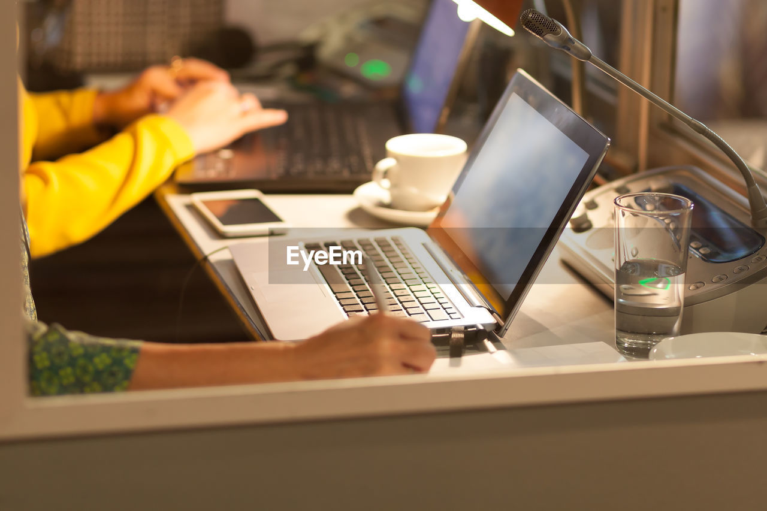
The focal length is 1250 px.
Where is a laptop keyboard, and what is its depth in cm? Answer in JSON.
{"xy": [393, 276], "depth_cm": 119.2}
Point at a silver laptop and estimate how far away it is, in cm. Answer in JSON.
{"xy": [457, 239], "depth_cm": 123.1}
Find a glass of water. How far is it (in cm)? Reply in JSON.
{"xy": [649, 268], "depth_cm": 107.6}
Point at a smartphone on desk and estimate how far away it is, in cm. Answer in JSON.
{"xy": [238, 212], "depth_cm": 140.4}
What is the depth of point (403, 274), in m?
1.20
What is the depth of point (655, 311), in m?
1.07
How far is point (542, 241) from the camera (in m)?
1.07
